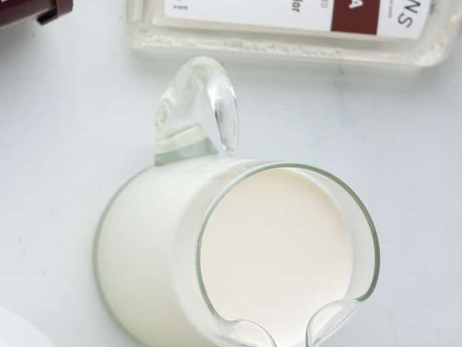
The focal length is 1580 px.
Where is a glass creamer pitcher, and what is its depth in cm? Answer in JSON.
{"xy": [230, 240], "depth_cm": 59.8}
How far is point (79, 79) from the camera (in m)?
0.677
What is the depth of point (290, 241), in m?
0.604
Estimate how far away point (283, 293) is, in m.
0.604
